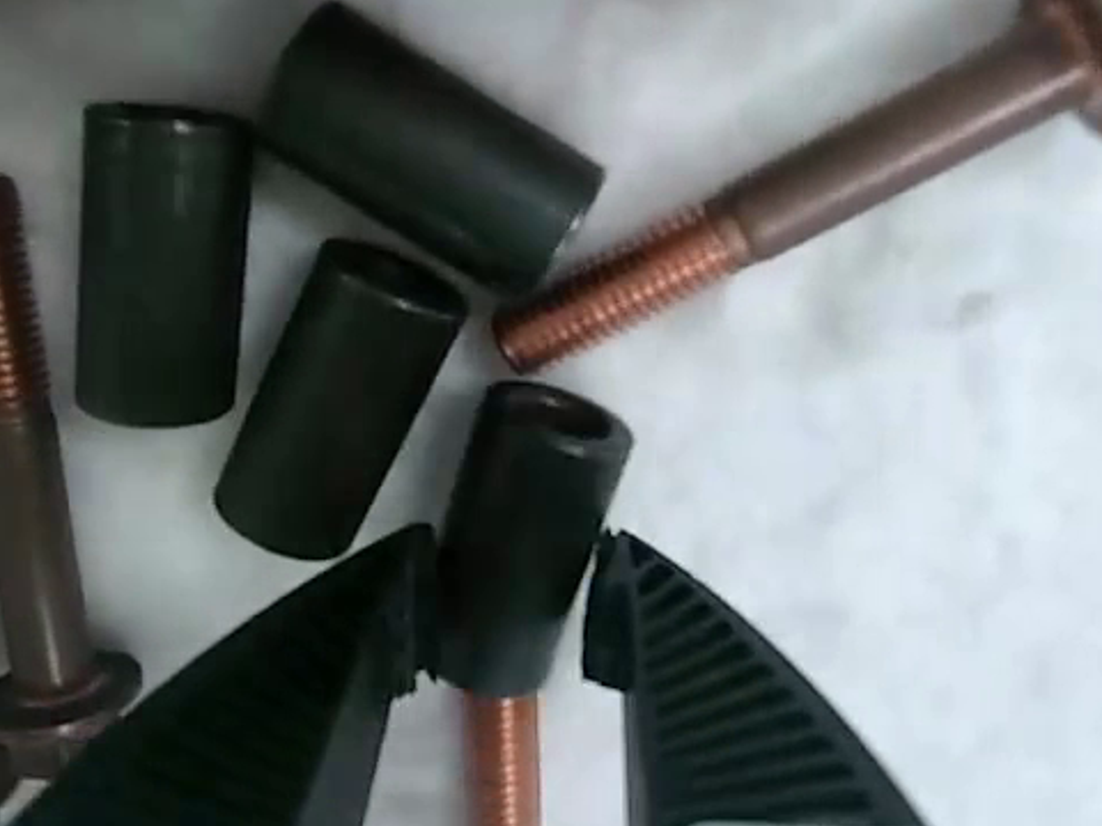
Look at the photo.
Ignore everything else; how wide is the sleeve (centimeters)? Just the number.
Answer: 1.7
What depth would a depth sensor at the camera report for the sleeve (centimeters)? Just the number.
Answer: 11.2
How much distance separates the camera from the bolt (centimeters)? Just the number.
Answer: 13.7
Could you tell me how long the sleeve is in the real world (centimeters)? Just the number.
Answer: 3.7
